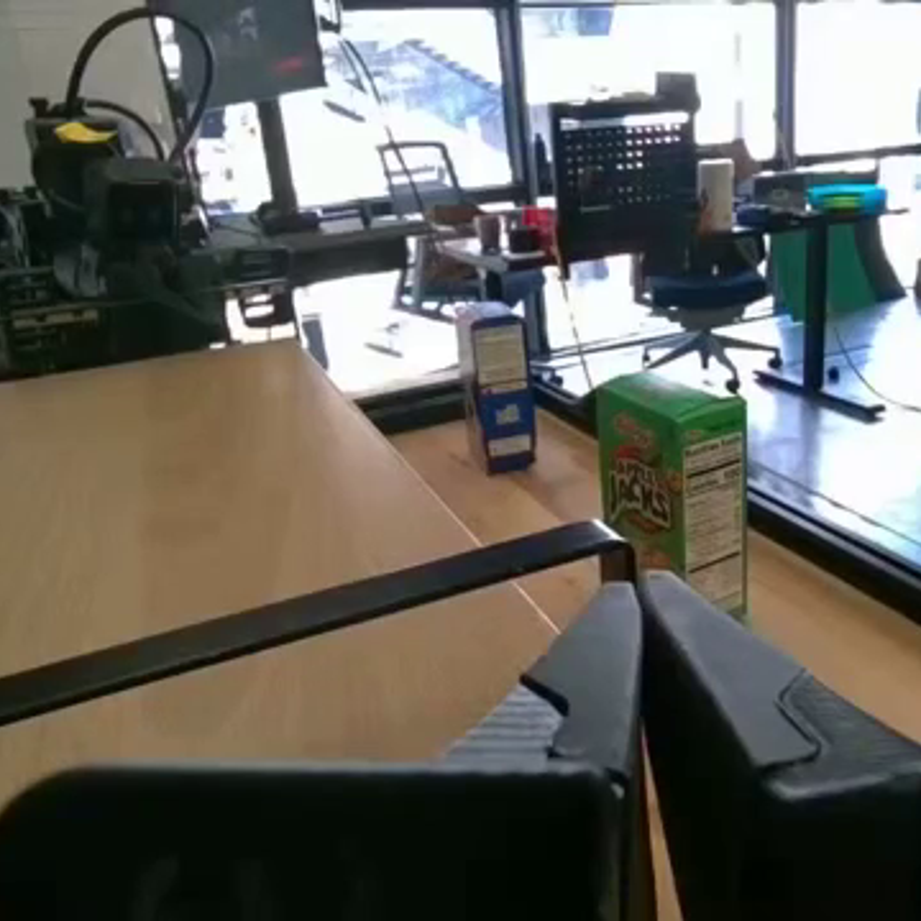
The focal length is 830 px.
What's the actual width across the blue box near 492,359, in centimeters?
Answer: 5.0 centimeters or so.
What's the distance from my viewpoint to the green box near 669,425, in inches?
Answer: The camera is 15.2 inches from the green box near 669,425.
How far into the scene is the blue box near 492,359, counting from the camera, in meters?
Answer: About 0.644 meters.
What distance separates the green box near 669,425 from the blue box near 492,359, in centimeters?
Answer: About 28.4 centimeters.
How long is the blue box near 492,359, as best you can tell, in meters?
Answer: Maybe 0.134 meters.
